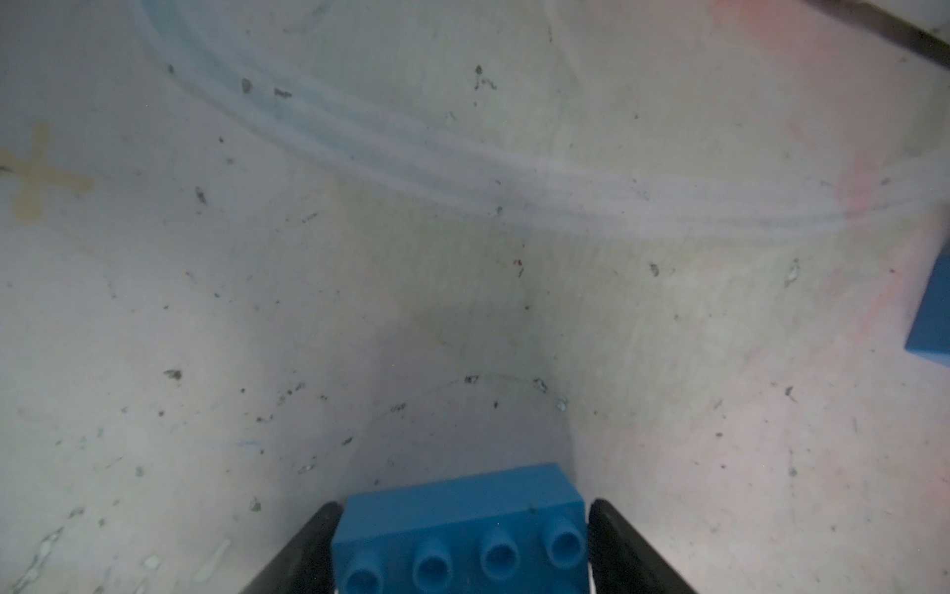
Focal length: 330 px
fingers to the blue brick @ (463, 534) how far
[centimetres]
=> roughly 1.4 centimetres
